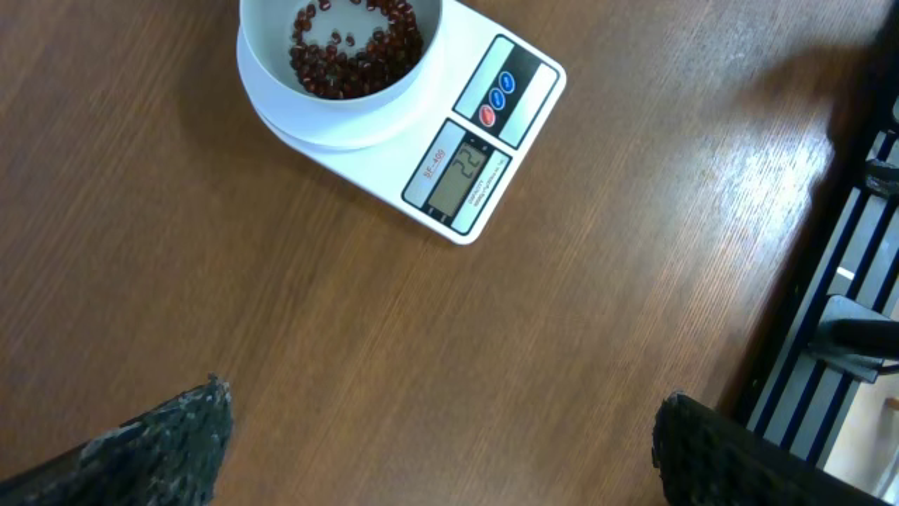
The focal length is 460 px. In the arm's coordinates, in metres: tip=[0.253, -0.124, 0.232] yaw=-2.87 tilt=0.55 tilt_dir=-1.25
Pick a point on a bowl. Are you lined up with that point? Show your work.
Bowl: pixel (263, 27)
Going straight down, the gripper lands at: (458, 329)
Offset right in the image ≈ -0.125 m
Offset up in the image ≈ 0.193 m
Image right, in the arm's axes = (cos(yaw), sin(yaw)) = (cos(-2.87), sin(-2.87)) = (-0.963, -0.268)
Image up, in the arm's axes = (-sin(yaw), cos(yaw)) = (0.268, -0.963)
Move = offset right × image right + offset up × image up = -0.125 × (-0.963, -0.268) + 0.193 × (0.268, -0.963) = (0.172, -0.152) m
Target = tip + move = (0.253, -0.124) + (0.172, -0.152) = (0.425, -0.276) m
Distance to move = √(0.172² + (-0.152)²) = 0.230 m
Lined up (within 0.02 m)? 0.230 ≥ 0.02, so no
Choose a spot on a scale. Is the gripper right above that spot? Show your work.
Scale: pixel (429, 149)
Going straight down, the gripper lands at: (458, 329)
Offset right in the image ≈ -0.022 m
Offset up in the image ≈ 0.127 m
Image right, in the arm's axes = (cos(yaw), sin(yaw)) = (cos(-2.87), sin(-2.87)) = (-0.963, -0.268)
Image up, in the arm's axes = (-sin(yaw), cos(yaw)) = (0.268, -0.963)
Move = offset right × image right + offset up × image up = -0.022 × (-0.963, -0.268) + 0.127 × (0.268, -0.963) = (0.055, -0.116) m
Target = tip + move = (0.253, -0.124) + (0.055, -0.116) = (0.308, -0.240) m
Distance to move = √(0.055² + (-0.116)²) = 0.128 m
Lined up (within 0.02 m)? 0.128 ≥ 0.02, so no
